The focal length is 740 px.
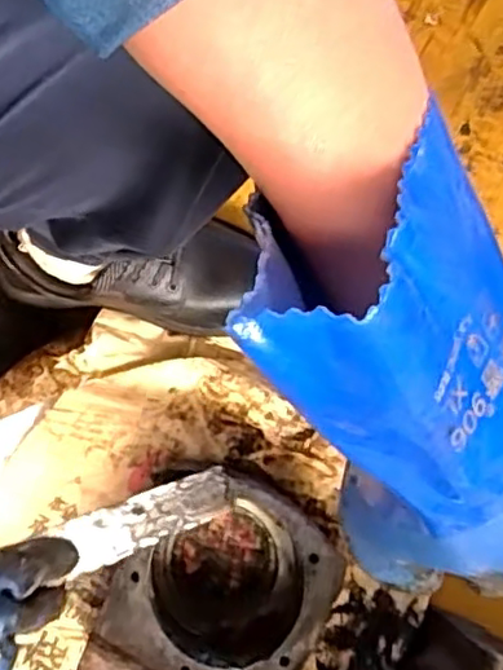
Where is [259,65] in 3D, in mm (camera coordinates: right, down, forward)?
(2, -72, 188)

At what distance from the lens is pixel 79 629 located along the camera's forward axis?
2.155 ft

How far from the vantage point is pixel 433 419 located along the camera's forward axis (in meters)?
0.206

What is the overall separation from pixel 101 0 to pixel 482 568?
21.8cm

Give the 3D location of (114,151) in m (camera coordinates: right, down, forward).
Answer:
(-0.053, -0.070, 0.270)

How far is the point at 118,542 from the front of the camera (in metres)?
0.535

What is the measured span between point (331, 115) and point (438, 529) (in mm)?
135

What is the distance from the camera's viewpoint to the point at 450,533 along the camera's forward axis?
25.5 cm

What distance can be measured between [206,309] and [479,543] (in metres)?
0.405

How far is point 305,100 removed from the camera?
7.67 inches

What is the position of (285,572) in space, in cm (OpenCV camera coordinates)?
(2.3, 18.2, 64.5)

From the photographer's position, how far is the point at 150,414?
2.133 feet

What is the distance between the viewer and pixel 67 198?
306 millimetres

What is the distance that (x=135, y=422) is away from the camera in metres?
0.648

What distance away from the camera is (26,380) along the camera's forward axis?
0.620 metres

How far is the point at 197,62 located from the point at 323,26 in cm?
3.6
